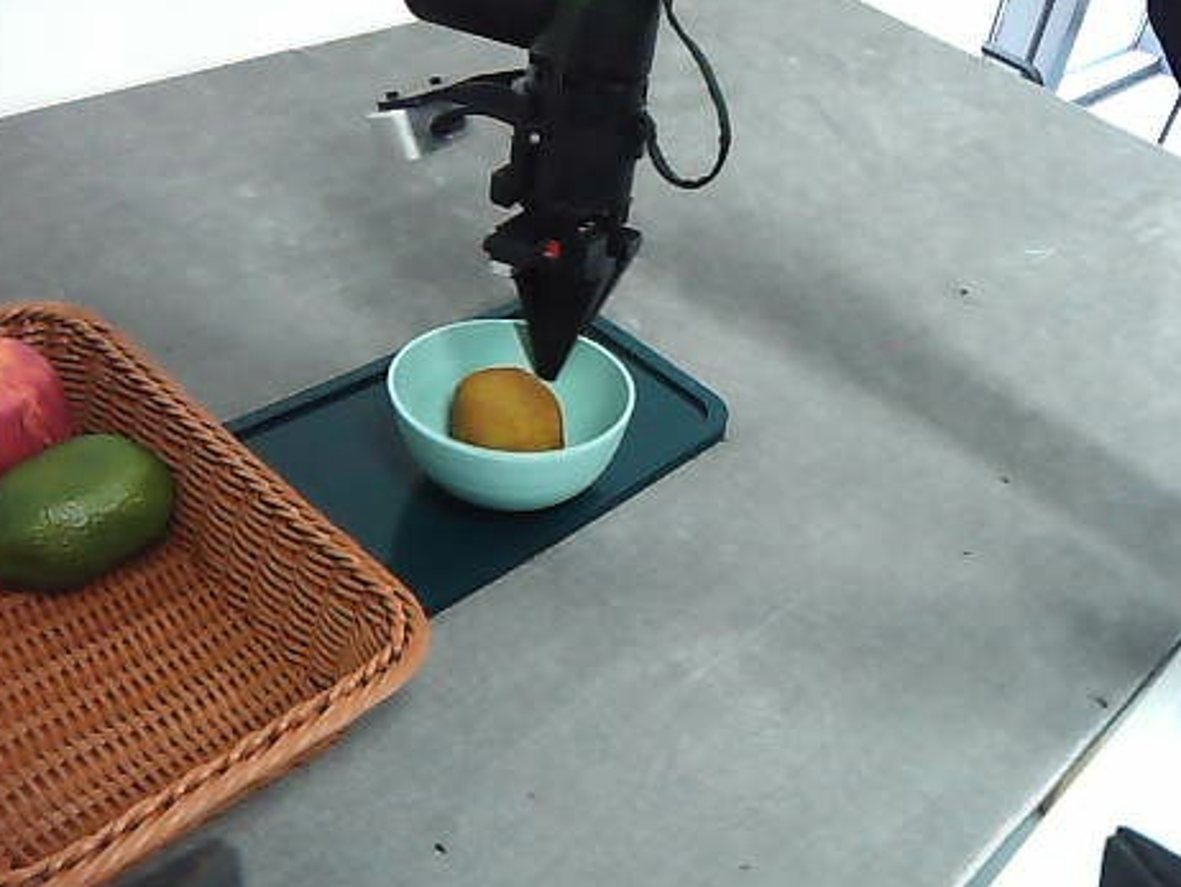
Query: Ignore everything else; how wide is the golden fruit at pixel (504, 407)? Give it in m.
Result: 0.055
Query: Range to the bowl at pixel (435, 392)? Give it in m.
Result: 0.600
